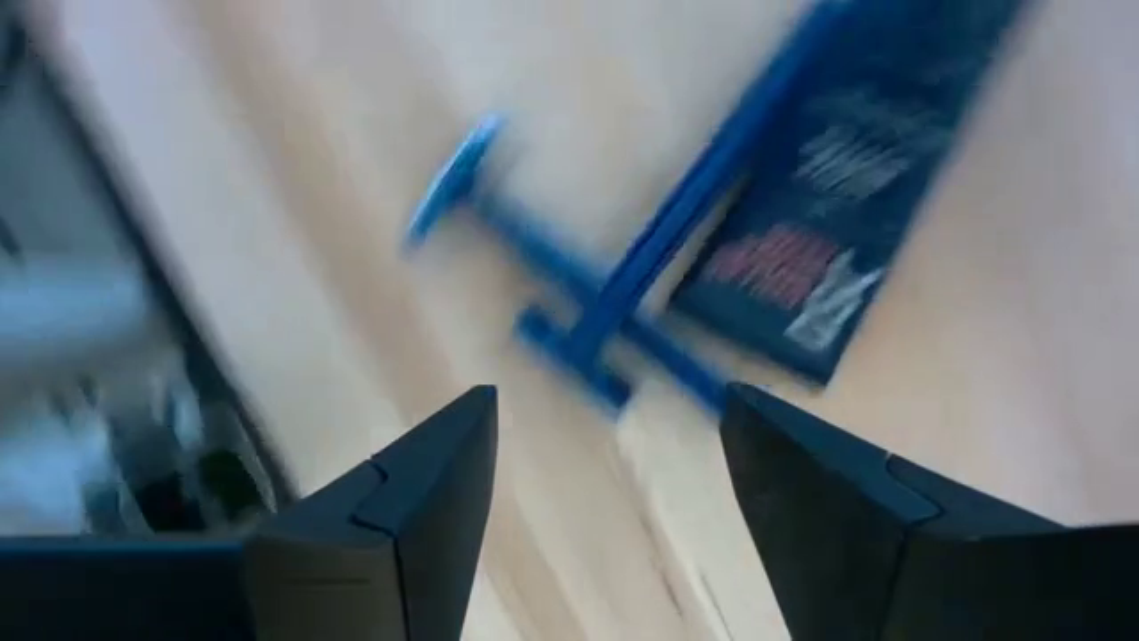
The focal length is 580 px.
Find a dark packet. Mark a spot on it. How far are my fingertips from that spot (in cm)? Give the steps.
Where the fingertips would meet: at (623, 421), depth ≈ 10.9 cm
Dark packet: at (780, 283), depth ≈ 14.3 cm
Forward = object depth - fingertip depth = 14.3 - 10.9 = 3.4 cm
Right of the fingertips ≈ 4.2 cm
Down from the fingertips ≈ -2.8 cm
Total distance = sqrt(forward^2 + right^2 + down^2) = sqrt(3.4^2 + 4.2^2 + (-2.8)^2) = 6.1 cm
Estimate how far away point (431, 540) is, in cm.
6.9
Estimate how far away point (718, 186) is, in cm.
14.3
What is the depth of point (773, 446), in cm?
8.5
